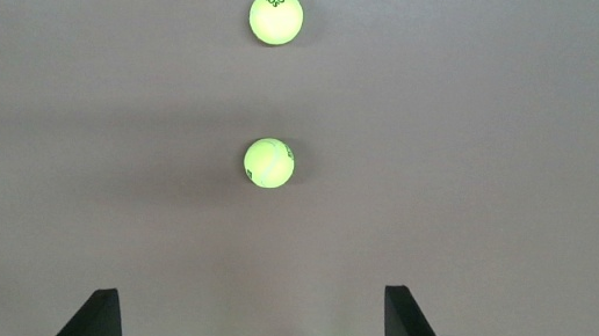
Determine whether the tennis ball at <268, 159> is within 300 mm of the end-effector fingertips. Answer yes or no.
no

